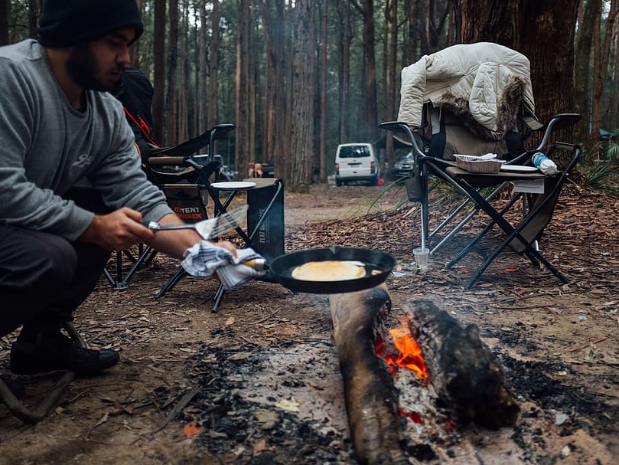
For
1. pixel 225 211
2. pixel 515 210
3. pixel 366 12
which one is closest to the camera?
pixel 225 211

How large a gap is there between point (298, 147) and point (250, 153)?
27.3ft

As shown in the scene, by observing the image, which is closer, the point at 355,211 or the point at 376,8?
the point at 355,211

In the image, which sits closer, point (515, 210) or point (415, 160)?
point (415, 160)

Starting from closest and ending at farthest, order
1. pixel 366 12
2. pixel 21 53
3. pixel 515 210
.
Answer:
1. pixel 21 53
2. pixel 515 210
3. pixel 366 12

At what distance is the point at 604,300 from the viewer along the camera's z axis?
3.24 meters

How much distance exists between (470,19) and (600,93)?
10.1 meters

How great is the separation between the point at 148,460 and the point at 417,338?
114 centimetres

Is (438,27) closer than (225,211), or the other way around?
(225,211)

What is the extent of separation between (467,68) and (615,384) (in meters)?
3.59

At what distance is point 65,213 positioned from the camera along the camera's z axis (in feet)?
6.09

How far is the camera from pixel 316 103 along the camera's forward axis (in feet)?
82.2

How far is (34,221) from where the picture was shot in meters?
1.83

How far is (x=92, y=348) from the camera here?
272 centimetres

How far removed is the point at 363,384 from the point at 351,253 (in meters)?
0.75

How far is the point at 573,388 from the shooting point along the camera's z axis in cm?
212

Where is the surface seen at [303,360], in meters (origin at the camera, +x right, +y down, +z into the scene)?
(-0.03, 0.61, 2.47)

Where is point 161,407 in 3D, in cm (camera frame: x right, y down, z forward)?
(-60, 70, 208)

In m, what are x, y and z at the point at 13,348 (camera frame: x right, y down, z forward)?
(-1.34, 0.52, 2.32)

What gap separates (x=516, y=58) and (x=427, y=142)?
1184 mm

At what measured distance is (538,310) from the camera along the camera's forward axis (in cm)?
311

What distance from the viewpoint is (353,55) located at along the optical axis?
142 feet

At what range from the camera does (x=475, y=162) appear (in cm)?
359
